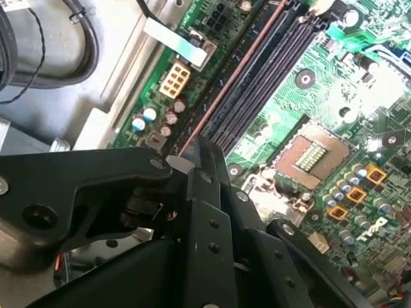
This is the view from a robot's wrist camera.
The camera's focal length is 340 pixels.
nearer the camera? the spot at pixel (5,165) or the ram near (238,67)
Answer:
The spot at pixel (5,165).
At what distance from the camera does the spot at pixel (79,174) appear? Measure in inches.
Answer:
~3.3 inches.
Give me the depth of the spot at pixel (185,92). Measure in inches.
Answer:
~7.9 inches.
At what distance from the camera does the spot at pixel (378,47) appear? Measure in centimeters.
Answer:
~18.6 centimeters.
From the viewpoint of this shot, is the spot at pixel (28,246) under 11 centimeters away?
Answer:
Yes.
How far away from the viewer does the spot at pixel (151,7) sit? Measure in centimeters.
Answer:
~19.7 centimeters.
